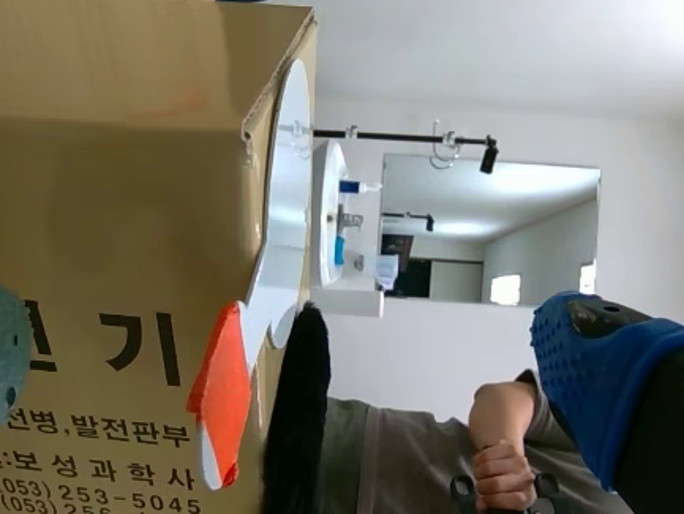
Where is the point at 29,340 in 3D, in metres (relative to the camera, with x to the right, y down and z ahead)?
(-0.053, 0.014, 0.103)

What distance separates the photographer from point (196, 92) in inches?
4.65

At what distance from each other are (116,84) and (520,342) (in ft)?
8.108

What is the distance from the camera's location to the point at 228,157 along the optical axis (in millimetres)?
105

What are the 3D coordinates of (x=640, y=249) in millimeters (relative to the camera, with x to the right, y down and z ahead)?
(1162, -30, 2409)

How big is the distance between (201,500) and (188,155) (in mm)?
93

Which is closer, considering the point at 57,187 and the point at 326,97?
the point at 57,187

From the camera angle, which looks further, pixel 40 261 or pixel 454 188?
pixel 454 188

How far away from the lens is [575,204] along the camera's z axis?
2.586 m

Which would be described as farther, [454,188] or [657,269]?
[454,188]

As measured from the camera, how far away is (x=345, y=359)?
2.485m

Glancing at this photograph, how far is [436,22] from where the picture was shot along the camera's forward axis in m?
1.873

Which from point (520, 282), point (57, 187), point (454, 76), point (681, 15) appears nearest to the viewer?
point (57, 187)

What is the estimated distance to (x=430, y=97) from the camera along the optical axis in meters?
2.410

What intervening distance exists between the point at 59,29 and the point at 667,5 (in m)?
1.880

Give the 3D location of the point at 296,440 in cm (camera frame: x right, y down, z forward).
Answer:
(-1.2, 4.7, 15.5)

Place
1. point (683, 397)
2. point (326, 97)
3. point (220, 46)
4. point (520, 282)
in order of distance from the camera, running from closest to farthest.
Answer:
1. point (683, 397)
2. point (220, 46)
3. point (326, 97)
4. point (520, 282)

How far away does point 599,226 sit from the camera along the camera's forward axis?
2.427m

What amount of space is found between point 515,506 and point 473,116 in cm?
202.0

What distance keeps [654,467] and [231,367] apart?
62mm

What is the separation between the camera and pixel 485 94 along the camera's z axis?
7.651 ft

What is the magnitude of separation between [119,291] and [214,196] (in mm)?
29

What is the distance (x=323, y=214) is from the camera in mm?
2195
